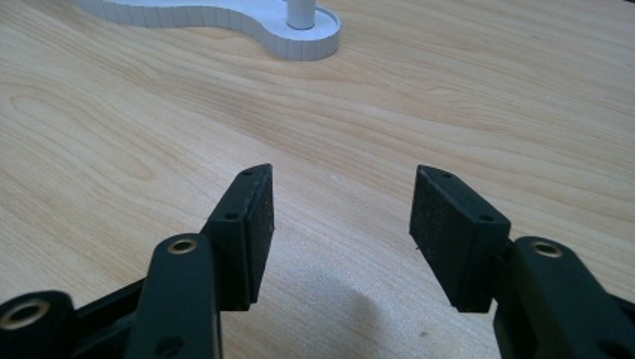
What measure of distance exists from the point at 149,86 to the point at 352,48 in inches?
5.65

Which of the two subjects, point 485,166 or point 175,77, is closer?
point 485,166

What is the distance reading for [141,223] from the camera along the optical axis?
13.6 centimetres

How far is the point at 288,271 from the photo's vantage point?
12.8 centimetres

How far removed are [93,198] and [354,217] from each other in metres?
0.116

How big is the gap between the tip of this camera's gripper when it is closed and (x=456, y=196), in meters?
0.040

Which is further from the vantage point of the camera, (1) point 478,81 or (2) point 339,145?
(1) point 478,81

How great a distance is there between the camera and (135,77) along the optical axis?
199 mm

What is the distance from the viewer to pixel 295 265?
13.0 centimetres

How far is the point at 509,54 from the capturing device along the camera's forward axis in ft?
0.859

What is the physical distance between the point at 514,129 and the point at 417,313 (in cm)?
14.1

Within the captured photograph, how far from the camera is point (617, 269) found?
0.142m

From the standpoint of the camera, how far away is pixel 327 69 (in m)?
0.223

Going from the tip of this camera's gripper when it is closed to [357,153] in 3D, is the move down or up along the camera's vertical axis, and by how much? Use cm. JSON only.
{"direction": "up", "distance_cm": 2.3}

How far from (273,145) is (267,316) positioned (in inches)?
3.43

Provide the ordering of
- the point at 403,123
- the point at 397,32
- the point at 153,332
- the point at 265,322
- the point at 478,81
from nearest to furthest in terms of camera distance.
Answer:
the point at 153,332 < the point at 265,322 < the point at 403,123 < the point at 478,81 < the point at 397,32

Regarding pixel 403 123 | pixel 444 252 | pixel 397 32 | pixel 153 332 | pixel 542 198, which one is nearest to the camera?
pixel 153 332

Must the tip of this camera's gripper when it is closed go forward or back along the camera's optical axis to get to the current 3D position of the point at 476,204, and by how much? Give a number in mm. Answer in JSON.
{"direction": "back", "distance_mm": 32}

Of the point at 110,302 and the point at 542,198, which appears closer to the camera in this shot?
the point at 110,302

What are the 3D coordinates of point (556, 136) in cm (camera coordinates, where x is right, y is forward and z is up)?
(14.8, 19.9, 2.7)

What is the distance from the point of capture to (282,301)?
12.1 cm

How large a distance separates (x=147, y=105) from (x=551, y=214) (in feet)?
0.727

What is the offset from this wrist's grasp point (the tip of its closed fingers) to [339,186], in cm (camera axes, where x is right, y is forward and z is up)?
(0.2, 4.6, 0.5)

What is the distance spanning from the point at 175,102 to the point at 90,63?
0.231 ft

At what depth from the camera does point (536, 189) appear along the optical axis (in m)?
0.169

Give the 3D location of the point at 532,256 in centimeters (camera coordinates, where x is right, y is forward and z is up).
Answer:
(4.3, 6.5, -1.5)

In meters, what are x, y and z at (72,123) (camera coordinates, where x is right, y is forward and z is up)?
(-0.128, 0.170, 0.030)
